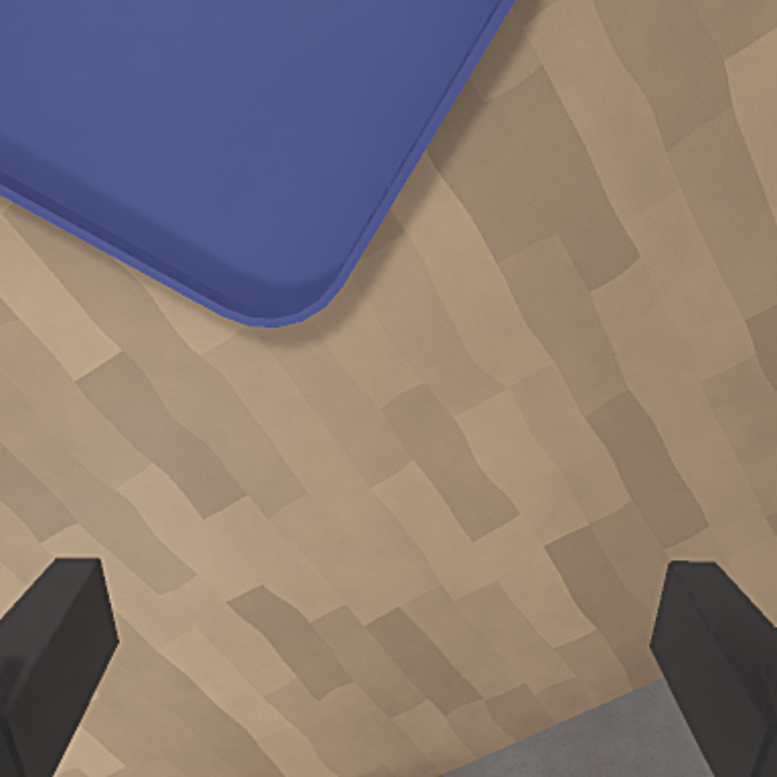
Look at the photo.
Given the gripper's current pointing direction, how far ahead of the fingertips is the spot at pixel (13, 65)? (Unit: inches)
7.0 inches.

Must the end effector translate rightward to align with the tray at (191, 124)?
No.

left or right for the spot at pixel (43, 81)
I'm going with left.

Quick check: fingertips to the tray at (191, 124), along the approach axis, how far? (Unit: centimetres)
18.0 centimetres from the fingertips.

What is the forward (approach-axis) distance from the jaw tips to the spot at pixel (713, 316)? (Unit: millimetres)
About 188 millimetres.

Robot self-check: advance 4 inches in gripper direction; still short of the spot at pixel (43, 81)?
Yes.

